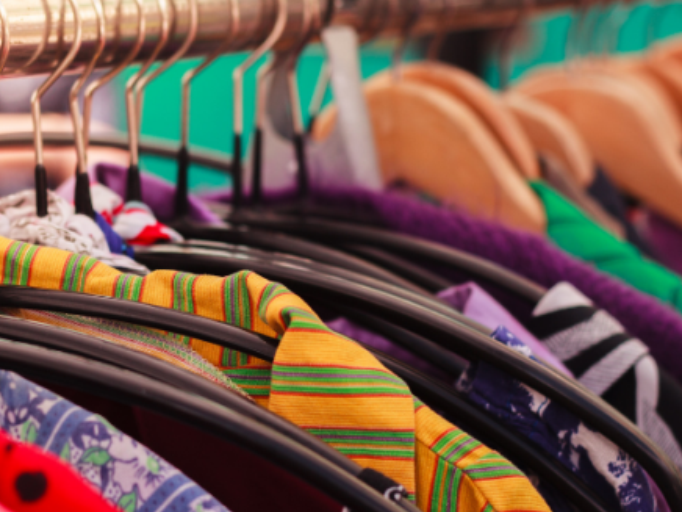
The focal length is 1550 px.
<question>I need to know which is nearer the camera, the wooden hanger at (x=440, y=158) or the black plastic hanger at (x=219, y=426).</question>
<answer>The black plastic hanger is nearer.</answer>
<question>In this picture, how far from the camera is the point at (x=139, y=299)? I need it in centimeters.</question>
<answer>Maybe 50.7 centimeters.</answer>
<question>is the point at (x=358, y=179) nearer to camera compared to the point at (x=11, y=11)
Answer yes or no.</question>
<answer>No.</answer>
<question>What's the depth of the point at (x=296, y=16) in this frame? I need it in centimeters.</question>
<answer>The depth is 63.9 centimeters.</answer>
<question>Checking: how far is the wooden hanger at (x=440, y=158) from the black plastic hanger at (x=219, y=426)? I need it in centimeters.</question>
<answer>That's roughly 33.7 centimeters.</answer>
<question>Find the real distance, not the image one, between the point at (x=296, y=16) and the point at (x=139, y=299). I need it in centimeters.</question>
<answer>Close to 18.8 centimeters.</answer>
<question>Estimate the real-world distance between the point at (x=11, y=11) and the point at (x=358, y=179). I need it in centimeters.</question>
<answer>Roughly 22.3 centimeters in a straight line.</answer>
